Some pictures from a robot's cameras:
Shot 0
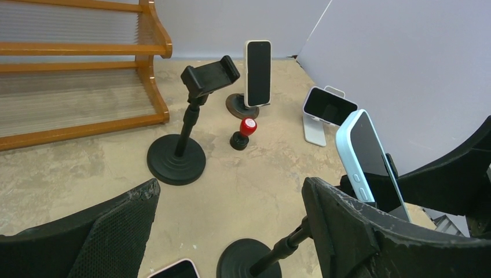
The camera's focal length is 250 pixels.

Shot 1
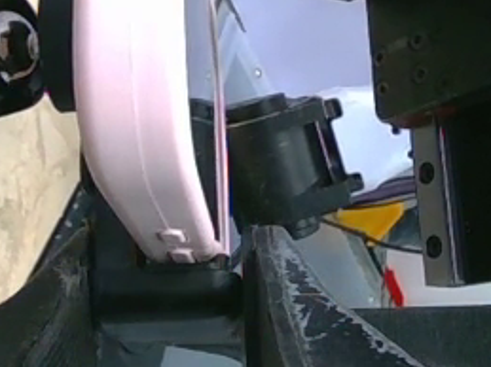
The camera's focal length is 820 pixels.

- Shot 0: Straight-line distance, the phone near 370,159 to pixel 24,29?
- Roughly 53.0 cm.
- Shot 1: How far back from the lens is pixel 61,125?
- Maybe 51.4 cm.
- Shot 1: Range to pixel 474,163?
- I'd say 20.7 cm.
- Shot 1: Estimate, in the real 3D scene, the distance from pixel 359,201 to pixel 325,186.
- Looks like 2.8 cm.
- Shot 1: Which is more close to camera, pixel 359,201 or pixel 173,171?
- Pixel 173,171, I think.
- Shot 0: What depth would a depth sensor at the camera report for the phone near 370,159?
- 20.9 cm from the camera.
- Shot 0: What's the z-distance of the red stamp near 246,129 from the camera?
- 52.2 cm or so.
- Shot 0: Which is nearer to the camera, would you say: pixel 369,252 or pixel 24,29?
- The nearer one is pixel 369,252.
